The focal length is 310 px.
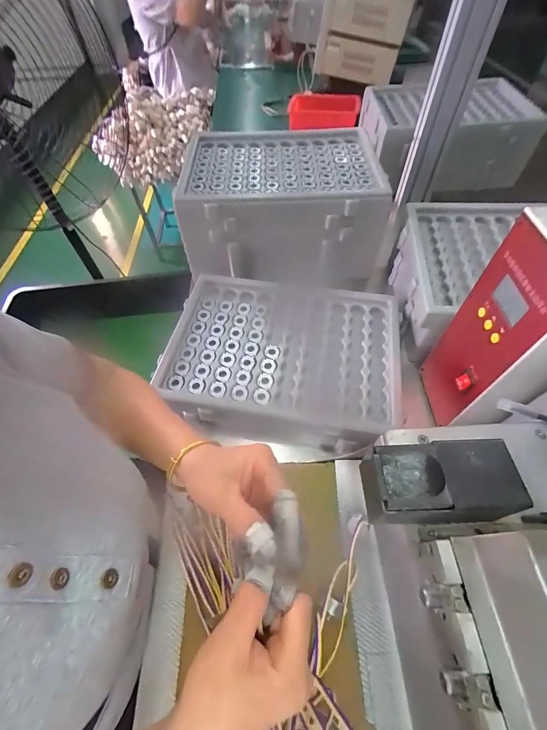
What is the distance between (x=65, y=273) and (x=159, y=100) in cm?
84.9

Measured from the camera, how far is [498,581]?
0.28 m

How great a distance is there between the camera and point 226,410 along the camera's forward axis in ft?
1.56

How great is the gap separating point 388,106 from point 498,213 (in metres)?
0.53

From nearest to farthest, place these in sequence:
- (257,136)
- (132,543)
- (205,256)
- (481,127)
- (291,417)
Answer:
(132,543) < (291,417) < (205,256) < (257,136) < (481,127)

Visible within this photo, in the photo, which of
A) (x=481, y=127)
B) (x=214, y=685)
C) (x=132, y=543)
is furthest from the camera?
(x=481, y=127)

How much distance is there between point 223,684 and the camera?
0.590 ft

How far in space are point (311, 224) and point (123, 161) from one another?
4.580 ft

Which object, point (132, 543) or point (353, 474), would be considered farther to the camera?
point (353, 474)

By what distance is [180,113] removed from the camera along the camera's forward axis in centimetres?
132.3

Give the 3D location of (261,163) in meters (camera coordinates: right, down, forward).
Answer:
(-0.026, -0.426, 0.660)

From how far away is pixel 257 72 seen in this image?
1.62 metres

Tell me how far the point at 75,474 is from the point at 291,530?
0.538 feet

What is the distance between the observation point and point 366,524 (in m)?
0.37

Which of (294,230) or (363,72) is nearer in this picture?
(294,230)

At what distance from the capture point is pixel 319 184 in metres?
0.60

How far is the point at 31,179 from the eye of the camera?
92.7cm

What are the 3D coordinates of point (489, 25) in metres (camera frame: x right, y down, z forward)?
(0.478, -0.750, 0.690)

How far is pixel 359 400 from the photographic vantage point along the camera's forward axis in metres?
0.49

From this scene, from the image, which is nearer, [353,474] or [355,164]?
[353,474]

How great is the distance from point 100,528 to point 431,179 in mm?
1126

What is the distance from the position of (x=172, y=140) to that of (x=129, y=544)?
5.308ft

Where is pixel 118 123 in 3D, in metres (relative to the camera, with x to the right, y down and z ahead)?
(-0.679, -1.055, 1.361)
